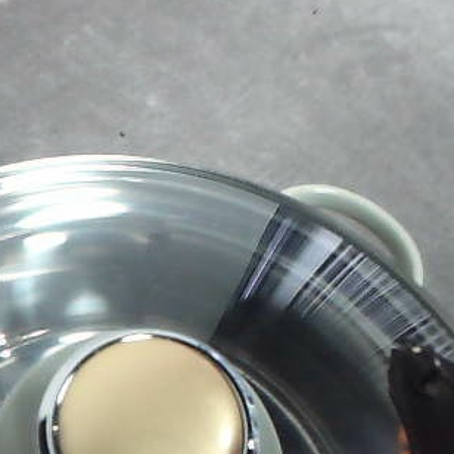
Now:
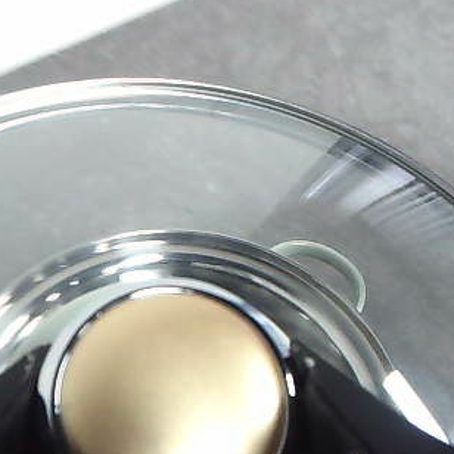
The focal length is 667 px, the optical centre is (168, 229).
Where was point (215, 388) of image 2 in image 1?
moved
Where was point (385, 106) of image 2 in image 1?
[366, 8]
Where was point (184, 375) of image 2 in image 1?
moved
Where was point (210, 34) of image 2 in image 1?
out of view
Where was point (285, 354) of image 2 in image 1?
moved
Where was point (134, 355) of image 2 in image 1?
moved
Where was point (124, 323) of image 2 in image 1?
moved
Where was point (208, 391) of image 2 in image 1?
moved
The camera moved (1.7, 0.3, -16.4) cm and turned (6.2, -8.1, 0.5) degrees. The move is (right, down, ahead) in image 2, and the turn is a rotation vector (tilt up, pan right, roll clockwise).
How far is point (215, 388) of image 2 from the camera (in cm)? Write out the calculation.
Match in image 1: it moved, so can't triangulate
Estimated depth ~ 10.5 cm
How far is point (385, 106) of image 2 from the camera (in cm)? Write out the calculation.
Match in image 1: (366, 8)
Lens distortion: small
Without the rotation = (366, 8) rotated by (-6.2, 8.1, -0.5) degrees = (464, 74)
Parallax in x = 464 - 385 = 79 px
Pixels from centre = 464 - 168 = 296 px
Depth = (focal length * move right - pixels from centre * move ahead) / parallax = (667 * 1.7 - 296 * (-16.4)) / 79 = (1133.9 - (-4854.4)) / 79 = 5988.3 / 79 = 75.8 cm
